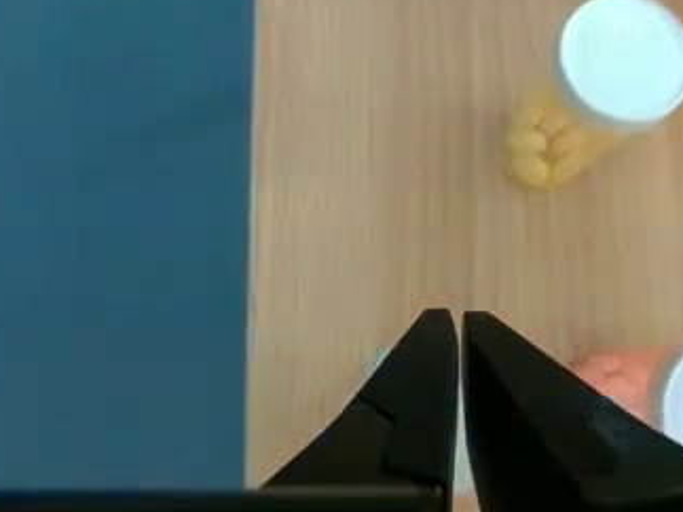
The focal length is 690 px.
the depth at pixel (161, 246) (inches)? around 13.0 inches
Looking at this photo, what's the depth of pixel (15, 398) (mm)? around 319 millimeters
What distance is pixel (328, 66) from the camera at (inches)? around 7.5 inches
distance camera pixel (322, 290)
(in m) around 0.181 meters
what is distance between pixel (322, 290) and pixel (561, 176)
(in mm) around 69 millimeters
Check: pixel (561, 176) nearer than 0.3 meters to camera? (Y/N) Y
